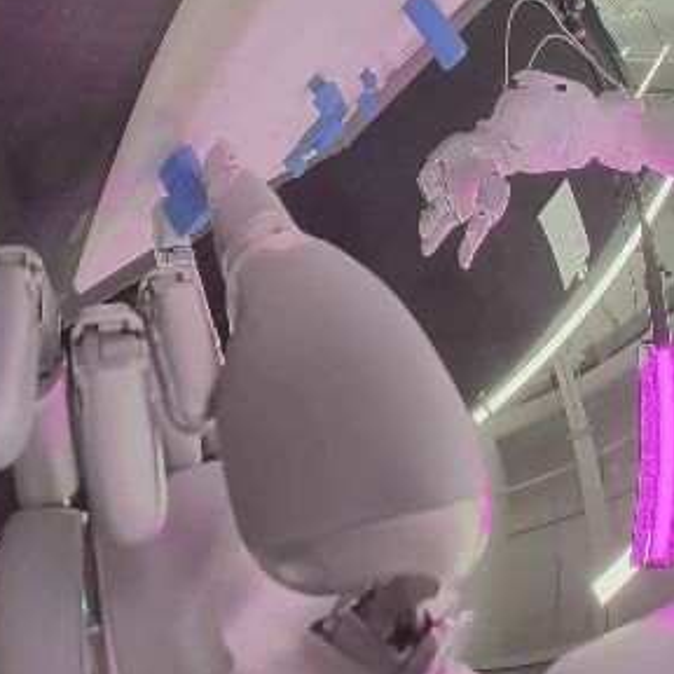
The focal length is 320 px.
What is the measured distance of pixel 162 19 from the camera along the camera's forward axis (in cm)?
5.1

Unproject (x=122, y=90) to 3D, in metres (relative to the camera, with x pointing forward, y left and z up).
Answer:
(0.060, 0.056, 0.053)

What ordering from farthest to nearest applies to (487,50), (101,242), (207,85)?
(487,50) > (101,242) > (207,85)

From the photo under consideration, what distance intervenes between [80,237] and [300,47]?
0.366 ft

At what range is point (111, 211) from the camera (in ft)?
0.328

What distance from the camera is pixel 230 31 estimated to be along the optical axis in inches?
2.23

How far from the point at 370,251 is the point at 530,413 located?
7.685 ft

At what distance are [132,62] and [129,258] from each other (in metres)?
0.139

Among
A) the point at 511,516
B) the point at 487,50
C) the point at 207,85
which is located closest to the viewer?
the point at 207,85

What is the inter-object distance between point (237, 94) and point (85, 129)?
0.049 m

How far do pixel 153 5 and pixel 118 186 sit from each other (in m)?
0.062

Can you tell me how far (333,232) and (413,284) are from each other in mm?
316

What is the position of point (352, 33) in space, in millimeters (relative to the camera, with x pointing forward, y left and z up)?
(115, -13, 106)

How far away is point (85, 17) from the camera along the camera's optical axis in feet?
0.111

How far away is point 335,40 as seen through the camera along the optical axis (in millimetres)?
108

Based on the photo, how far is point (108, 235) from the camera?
0.116m

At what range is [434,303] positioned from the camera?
1136mm

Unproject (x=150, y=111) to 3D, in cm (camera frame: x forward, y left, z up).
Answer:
(7.0, 5.2, 5.2)

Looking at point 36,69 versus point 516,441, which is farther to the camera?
point 516,441

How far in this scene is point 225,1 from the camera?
0.052 m

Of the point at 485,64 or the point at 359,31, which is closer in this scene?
the point at 359,31

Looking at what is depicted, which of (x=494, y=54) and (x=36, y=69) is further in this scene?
(x=494, y=54)

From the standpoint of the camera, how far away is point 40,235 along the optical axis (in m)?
0.075
